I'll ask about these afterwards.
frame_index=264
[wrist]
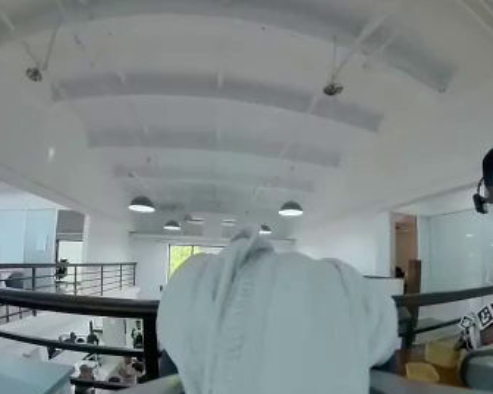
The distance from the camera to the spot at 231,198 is 7.27 m.
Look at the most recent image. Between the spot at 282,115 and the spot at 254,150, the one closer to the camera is the spot at 282,115.
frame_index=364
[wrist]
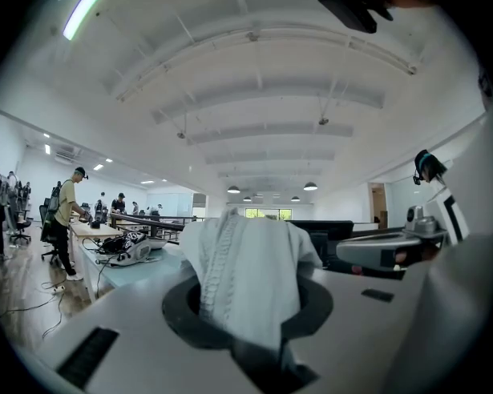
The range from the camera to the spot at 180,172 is 4.38 m.
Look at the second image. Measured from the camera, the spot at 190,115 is 3.00 m away.
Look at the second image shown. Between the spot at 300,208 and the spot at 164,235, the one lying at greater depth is the spot at 300,208.
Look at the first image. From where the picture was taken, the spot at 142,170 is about 5.79 m away.
